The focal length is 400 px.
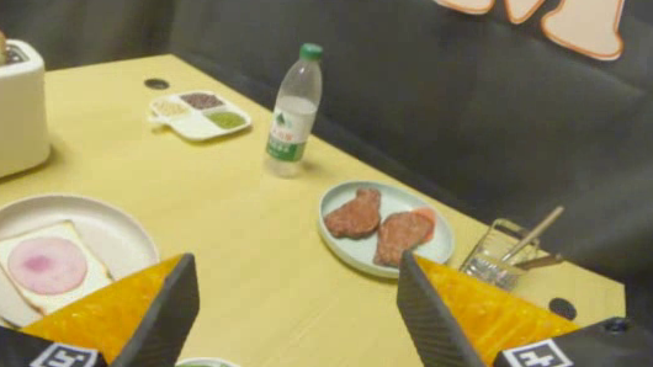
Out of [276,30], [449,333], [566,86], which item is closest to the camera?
[449,333]

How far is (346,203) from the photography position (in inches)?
23.27

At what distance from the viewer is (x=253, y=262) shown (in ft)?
1.533

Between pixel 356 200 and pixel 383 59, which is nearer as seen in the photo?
pixel 356 200

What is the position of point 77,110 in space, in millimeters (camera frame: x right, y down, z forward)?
(-441, -128, 606)

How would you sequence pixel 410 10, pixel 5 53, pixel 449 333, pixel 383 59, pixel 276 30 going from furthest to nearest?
1. pixel 276 30
2. pixel 383 59
3. pixel 410 10
4. pixel 5 53
5. pixel 449 333

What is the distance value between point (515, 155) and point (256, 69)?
2.030 ft

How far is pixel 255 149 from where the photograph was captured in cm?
68.0

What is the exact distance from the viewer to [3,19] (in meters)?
0.656

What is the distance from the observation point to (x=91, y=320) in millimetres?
95

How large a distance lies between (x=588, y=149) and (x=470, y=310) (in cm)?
61.9

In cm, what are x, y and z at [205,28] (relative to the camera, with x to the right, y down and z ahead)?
(-32.2, -45.7, 95.3)

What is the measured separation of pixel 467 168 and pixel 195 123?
0.502 meters

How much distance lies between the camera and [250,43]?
0.888 metres

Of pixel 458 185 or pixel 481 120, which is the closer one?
pixel 481 120

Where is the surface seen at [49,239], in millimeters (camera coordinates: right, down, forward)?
(-286, 84, 352)

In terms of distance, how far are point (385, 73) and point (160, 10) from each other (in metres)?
0.681

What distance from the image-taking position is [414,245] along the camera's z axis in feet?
1.787

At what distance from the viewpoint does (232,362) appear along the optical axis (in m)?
0.345

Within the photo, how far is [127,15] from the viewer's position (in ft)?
2.934

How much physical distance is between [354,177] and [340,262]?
22.3 cm

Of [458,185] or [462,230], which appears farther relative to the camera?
[458,185]

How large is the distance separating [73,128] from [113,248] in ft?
0.984
